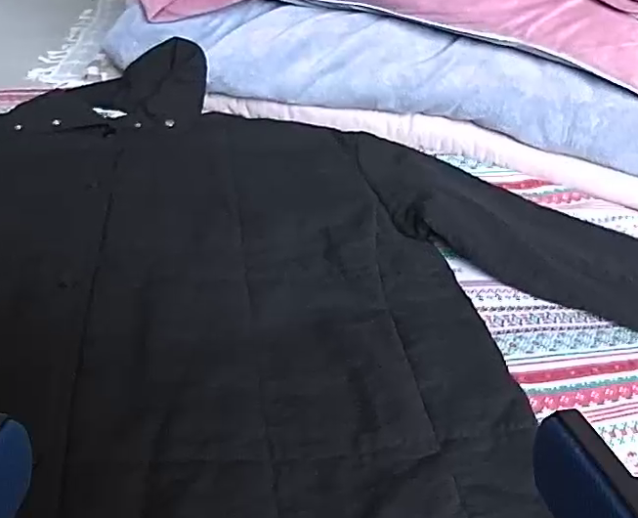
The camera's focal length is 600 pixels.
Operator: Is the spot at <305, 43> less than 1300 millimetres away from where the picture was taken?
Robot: Yes.
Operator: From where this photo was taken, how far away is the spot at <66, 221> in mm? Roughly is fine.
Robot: The picture puts the spot at <66, 221> at a depth of 498 millimetres.
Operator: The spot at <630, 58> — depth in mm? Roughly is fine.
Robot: The estimated depth of the spot at <630, 58> from the camera is 653 millimetres.
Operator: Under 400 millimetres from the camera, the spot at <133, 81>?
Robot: No.
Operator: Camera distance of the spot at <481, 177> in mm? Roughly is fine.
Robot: From where the picture was taken, the spot at <481, 177> is about 710 millimetres away.
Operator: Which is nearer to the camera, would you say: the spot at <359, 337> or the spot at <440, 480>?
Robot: Of the spot at <359, 337> and the spot at <440, 480>, the lower depth value goes to the spot at <440, 480>.
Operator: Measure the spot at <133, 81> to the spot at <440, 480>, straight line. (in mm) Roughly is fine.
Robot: Going straight from the spot at <133, 81> to the spot at <440, 480> covers 586 millimetres.
